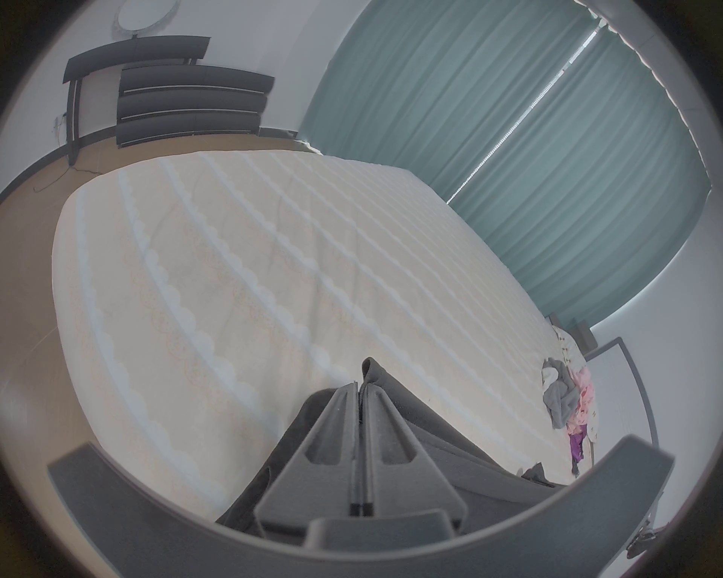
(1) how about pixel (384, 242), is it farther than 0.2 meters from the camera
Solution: yes
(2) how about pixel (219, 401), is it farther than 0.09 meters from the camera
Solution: yes
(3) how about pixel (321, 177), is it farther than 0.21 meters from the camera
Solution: yes
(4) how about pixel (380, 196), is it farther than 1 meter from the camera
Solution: no
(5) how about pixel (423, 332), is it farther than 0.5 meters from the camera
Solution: no
